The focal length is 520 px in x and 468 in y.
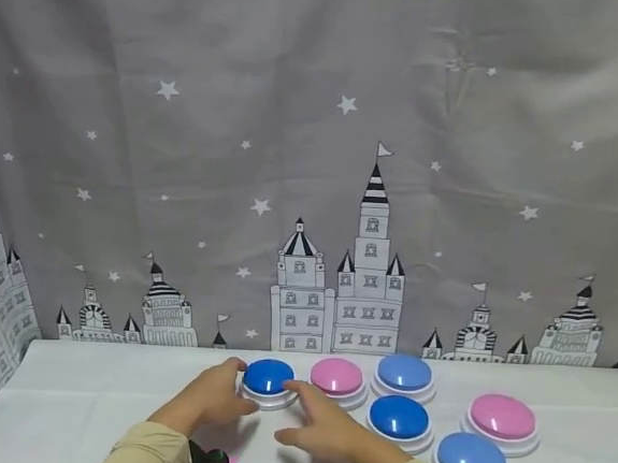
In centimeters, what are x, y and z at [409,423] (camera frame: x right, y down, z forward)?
(12.5, 26.9, 65.4)

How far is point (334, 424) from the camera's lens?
0.553m

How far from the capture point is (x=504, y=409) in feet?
2.190

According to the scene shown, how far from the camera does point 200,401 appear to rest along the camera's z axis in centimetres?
54.4

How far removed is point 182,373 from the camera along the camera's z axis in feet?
2.441

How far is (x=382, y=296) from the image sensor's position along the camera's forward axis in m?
0.758

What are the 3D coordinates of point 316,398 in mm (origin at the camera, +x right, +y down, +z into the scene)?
(9, 217, 597)

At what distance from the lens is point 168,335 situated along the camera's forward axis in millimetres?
786

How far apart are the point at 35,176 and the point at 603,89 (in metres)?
0.692

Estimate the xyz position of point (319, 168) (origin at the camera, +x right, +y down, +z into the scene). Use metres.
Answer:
(0.012, -0.090, 0.691)

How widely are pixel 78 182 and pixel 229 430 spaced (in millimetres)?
415

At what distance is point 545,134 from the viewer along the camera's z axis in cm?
63.6

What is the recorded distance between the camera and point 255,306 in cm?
76.8

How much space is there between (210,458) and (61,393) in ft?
1.019

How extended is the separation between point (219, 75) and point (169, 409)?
1.408 feet

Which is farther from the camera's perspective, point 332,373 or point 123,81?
point 332,373

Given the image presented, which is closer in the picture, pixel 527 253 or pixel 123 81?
pixel 123 81

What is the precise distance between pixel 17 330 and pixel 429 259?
0.635m

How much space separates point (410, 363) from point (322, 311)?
146mm

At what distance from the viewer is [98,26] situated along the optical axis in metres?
0.576
